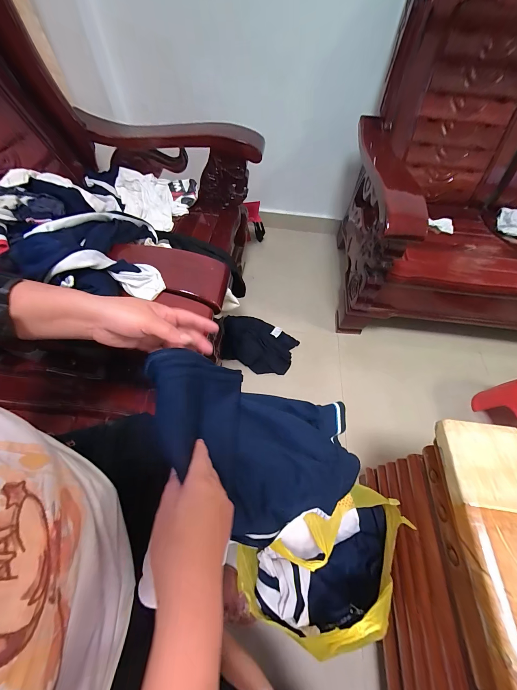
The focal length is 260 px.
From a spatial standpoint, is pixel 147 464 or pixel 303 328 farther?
pixel 303 328

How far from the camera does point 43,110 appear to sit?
0.815m

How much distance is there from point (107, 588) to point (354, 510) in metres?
0.484

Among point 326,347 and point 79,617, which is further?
point 326,347

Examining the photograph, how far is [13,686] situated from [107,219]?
67.1cm

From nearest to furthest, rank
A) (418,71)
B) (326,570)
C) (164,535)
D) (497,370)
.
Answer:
1. (164,535)
2. (326,570)
3. (418,71)
4. (497,370)

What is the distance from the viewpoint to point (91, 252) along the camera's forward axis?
0.399 m

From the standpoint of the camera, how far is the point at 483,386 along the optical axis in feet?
3.150

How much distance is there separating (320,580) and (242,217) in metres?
1.112

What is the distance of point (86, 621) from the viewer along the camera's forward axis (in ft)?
0.771

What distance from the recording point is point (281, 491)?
0.382m

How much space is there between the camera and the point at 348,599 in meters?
0.511

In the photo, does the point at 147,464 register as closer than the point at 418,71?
Yes

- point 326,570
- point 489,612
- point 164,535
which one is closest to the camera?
point 164,535

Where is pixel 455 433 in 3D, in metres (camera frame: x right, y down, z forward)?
(0.332, 0.149, 0.437)

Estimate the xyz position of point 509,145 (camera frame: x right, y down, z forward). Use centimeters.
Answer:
(91.4, -72.5, 94.7)

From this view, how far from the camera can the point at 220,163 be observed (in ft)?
2.851

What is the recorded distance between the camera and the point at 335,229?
1.359 metres

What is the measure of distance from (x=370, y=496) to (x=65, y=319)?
0.631 meters

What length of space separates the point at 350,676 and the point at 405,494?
46.7 cm

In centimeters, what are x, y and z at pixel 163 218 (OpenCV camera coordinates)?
(-33.7, -44.8, 92.0)

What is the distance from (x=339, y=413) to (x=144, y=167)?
106.7 cm

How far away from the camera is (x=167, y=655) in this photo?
0.182m
